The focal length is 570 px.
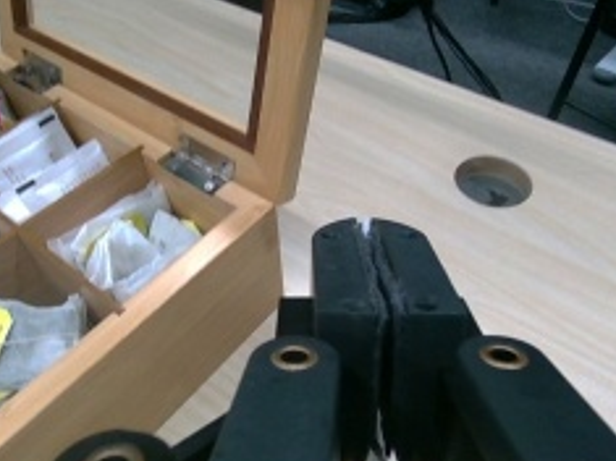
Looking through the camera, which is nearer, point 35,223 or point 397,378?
point 397,378

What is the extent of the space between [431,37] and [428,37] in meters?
0.011

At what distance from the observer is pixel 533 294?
31.2cm

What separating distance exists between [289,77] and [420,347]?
0.172 metres

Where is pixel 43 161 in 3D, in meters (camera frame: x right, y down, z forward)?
(-0.142, -0.037, 0.307)

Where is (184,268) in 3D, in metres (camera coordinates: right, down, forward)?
(-0.050, 0.015, 0.232)

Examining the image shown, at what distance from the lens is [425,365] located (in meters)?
0.078

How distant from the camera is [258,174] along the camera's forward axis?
25.9cm

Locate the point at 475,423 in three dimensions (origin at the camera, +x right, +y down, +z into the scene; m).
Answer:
(0.019, 0.022, 0.064)

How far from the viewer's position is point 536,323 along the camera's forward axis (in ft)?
0.981

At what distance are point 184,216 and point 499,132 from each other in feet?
0.790

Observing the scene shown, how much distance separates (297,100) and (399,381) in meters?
0.173

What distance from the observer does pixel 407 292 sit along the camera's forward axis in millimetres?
82

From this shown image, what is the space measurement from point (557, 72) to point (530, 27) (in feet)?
0.822

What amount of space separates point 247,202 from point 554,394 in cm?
20.4

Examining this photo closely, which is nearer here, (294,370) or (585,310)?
(294,370)

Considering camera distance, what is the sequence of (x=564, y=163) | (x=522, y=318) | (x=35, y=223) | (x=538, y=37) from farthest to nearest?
(x=538, y=37)
(x=564, y=163)
(x=522, y=318)
(x=35, y=223)

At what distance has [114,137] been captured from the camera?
293 mm

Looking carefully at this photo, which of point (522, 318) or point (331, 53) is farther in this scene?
point (331, 53)

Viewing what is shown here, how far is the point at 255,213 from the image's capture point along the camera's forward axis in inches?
9.94

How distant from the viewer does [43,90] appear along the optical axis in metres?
0.324

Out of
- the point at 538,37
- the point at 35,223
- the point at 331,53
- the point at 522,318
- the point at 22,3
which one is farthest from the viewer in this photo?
the point at 538,37

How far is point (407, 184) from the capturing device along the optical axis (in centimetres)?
37.4
